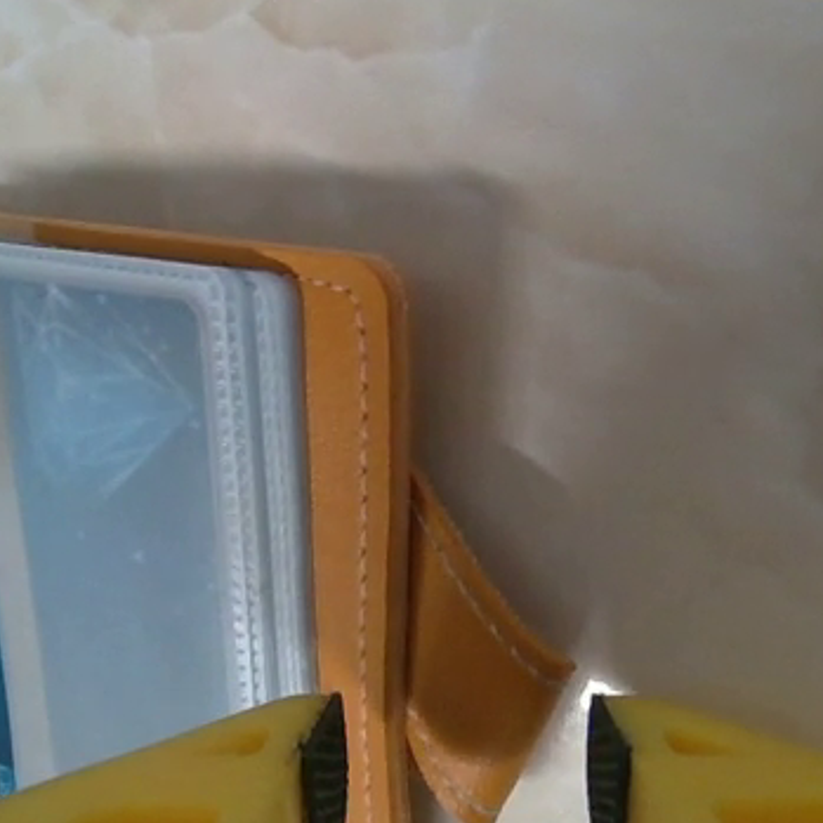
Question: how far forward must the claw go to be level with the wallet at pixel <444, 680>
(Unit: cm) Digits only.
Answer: 0.7

